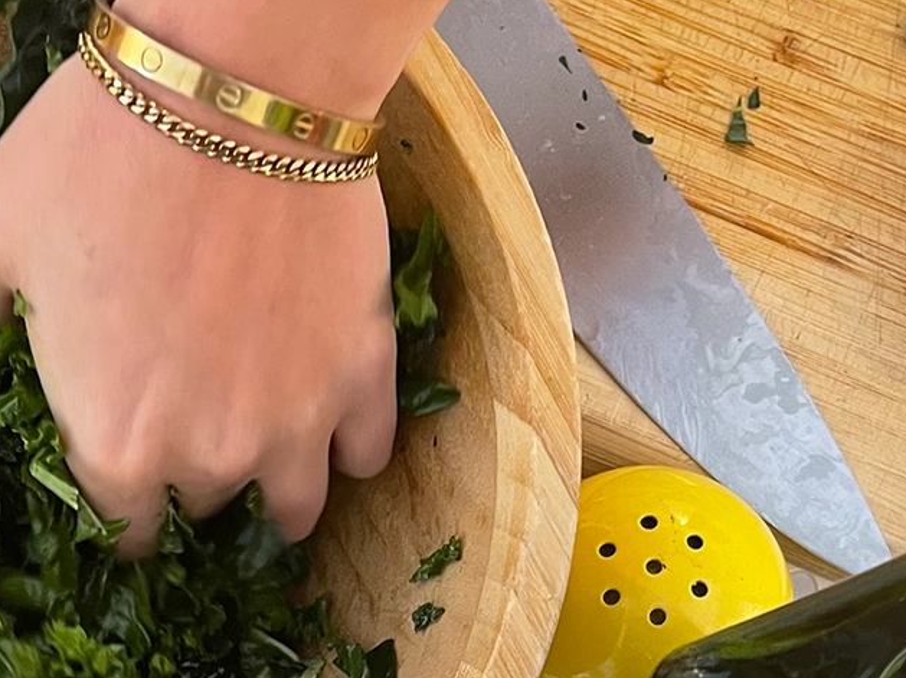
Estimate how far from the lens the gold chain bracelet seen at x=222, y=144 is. about 13.8 in
